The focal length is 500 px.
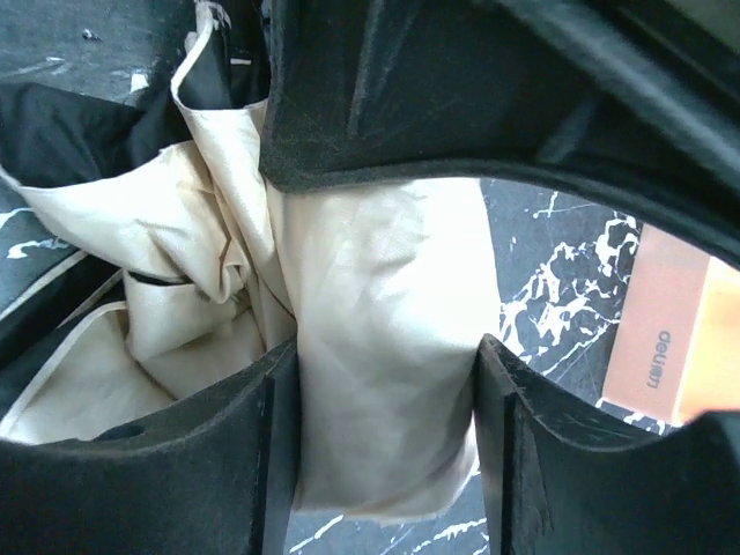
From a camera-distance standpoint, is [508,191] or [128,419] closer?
[128,419]

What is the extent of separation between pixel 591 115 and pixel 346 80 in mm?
53

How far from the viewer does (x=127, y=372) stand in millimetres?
140

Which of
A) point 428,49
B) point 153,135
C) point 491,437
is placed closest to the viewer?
point 428,49

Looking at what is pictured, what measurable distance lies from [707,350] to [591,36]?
298 mm

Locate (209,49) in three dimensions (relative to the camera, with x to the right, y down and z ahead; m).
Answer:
(-0.042, -0.060, 0.136)

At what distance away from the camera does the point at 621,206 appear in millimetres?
72

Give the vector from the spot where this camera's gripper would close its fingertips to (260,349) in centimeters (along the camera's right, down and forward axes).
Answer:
(-3.8, 0.2, 0.2)

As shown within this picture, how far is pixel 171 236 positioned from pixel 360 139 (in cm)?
5.1

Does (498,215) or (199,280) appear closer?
(199,280)

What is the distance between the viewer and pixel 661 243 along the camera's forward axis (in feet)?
0.875

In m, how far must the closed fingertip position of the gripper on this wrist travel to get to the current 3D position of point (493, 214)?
0.091

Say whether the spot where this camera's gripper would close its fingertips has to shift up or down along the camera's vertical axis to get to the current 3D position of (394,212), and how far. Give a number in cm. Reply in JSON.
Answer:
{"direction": "up", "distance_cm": 3.5}

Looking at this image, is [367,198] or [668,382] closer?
[367,198]

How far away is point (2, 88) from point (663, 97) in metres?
0.137

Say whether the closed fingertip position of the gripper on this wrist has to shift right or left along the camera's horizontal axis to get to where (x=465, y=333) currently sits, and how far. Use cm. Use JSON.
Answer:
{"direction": "right", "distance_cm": 1.9}

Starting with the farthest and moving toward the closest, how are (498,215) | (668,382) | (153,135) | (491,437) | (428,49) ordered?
(668,382) > (498,215) > (153,135) > (491,437) > (428,49)

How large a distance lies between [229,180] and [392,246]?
0.145 ft

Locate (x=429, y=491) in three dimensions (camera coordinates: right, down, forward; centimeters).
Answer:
(1.6, 5.9, 13.5)

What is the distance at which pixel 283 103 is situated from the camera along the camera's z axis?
0.392ft

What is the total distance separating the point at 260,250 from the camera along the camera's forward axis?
5.30 inches

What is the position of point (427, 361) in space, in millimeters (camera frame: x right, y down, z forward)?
(15, 21, 125)

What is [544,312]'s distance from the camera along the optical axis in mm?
239

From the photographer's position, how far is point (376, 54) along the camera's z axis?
0.095 meters

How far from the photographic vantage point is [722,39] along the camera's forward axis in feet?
0.204

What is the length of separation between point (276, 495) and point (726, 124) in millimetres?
111

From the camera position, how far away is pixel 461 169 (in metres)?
0.093
